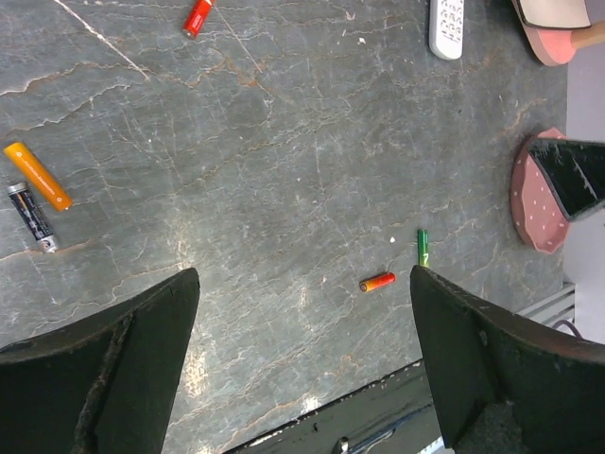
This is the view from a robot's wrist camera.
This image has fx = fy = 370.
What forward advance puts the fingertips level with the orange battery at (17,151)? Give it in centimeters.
roughly 8.3 cm

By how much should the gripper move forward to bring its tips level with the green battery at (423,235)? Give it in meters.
roughly 0.184 m

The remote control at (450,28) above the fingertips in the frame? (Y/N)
Y

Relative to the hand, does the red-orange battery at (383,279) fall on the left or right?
right

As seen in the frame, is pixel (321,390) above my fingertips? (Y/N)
N

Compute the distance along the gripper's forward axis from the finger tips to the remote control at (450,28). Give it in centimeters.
roughly 34.4 cm

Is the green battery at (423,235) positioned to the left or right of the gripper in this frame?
right

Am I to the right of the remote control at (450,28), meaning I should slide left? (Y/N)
N

